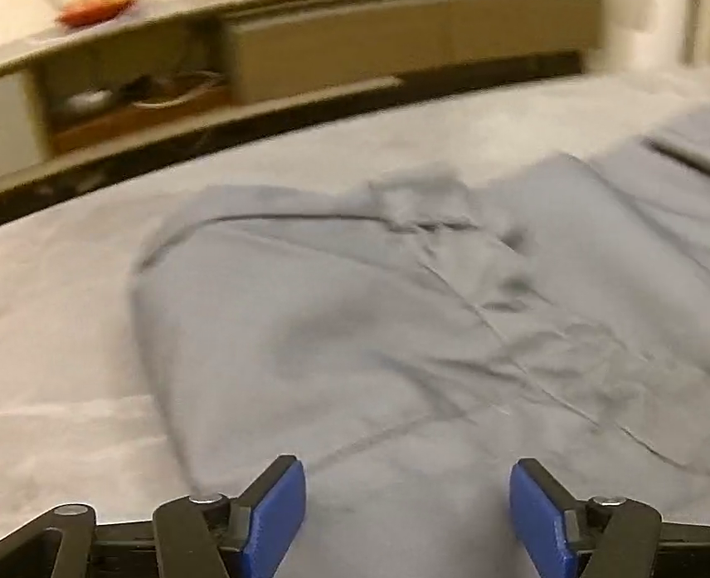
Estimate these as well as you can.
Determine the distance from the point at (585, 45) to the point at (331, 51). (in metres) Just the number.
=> 0.86
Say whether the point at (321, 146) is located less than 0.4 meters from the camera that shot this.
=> no
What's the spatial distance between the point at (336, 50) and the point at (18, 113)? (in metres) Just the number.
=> 0.79
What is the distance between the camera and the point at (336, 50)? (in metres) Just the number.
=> 1.50
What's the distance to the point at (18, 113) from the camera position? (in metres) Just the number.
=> 1.25
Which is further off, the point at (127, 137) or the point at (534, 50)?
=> point at (534, 50)
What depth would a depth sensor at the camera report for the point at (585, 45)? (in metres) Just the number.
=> 1.79
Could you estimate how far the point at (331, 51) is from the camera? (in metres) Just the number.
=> 1.50
